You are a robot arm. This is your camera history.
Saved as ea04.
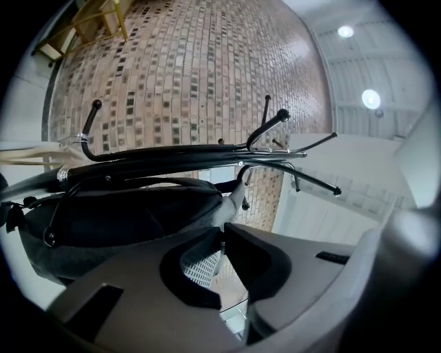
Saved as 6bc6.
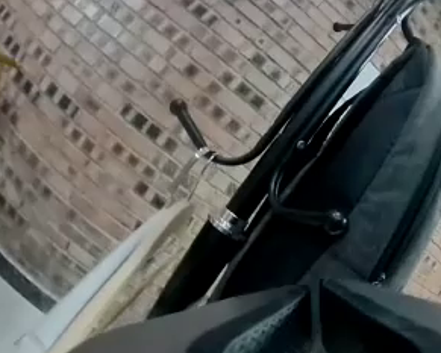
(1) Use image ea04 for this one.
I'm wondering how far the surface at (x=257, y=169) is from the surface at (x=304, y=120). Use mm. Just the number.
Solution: 1210
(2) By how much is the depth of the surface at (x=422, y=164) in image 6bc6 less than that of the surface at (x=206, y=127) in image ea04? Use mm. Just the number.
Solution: 590
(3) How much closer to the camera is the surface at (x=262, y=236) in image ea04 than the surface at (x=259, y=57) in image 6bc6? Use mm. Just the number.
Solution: 704
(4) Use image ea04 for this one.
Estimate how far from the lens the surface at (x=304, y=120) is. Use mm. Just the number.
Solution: 1238
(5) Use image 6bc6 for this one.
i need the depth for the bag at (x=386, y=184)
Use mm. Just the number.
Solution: 142
